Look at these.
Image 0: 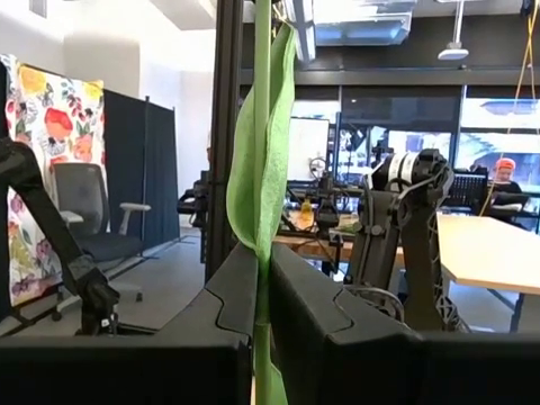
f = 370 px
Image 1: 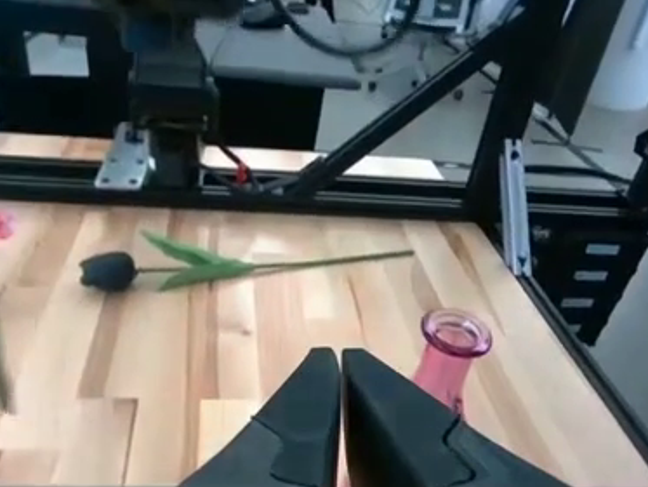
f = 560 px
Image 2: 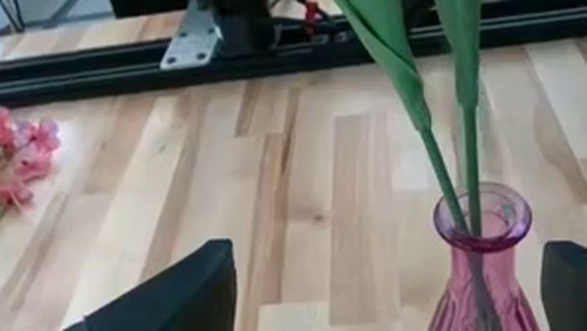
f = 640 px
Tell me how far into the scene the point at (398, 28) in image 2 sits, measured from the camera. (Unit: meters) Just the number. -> 0.19
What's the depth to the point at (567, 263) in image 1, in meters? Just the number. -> 0.72
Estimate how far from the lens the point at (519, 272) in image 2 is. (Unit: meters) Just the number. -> 0.38
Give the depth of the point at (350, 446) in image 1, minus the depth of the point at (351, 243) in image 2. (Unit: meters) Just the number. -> -0.33
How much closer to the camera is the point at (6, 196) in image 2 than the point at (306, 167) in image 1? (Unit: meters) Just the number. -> 0.11
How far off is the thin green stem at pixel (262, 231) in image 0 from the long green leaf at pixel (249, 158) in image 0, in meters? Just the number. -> 0.02
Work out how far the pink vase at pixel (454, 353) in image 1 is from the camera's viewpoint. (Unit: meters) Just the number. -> 0.26
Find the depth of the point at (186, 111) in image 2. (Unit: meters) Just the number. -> 0.60
